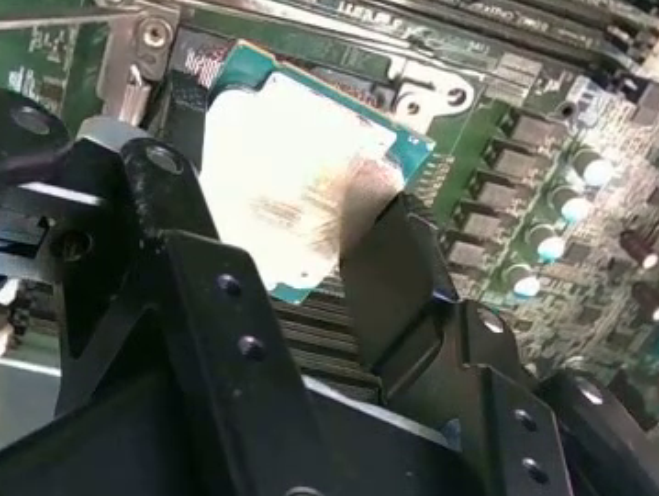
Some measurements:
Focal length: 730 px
Question: Compared with the surface at (412,432), is the surface at (647,54) closer to the camera? Answer in JSON.
Answer: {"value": false}

Question: Give the depth of the surface at (401,478) relative to the camera. Use inches. Answer in JSON.
Answer: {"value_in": 3.3}

Question: Distance of the surface at (603,252) from the lens? Use inches. Answer in JSON.
Answer: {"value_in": 9.3}

Question: I'm wondering how far the surface at (90,184) is from the surface at (261,83). Use inches. Answer in JSON.
Answer: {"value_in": 1.7}

Question: Farther one, the surface at (90,184) or the surface at (261,83)? Answer in JSON.
Answer: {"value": "surface at (261,83)"}

Question: Find the distance between the surface at (197,441) and the camera. Use inches. Answer in JSON.
Answer: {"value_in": 2.7}

Question: Please estimate how far the surface at (401,478) lies from the surface at (412,432). Use inches. Answer in JSON.
Answer: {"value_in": 0.4}

